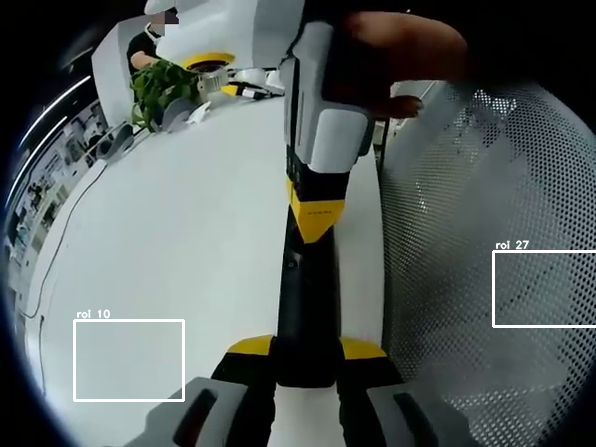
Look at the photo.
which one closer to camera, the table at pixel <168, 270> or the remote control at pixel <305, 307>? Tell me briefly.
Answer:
The remote control is nearer.
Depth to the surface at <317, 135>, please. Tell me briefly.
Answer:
It's about 76 mm away.
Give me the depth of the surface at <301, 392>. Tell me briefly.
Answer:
The camera is 98 mm from the surface at <301, 392>.
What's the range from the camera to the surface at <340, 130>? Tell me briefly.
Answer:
About 74 mm.
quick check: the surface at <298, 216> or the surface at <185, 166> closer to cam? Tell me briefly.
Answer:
The surface at <298, 216> is the nearer one.
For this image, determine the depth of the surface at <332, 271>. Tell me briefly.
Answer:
It's 133 mm away.
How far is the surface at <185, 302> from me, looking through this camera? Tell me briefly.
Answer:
132 mm, roughly.
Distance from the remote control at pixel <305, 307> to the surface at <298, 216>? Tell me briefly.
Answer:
Around 56 mm, point to point.
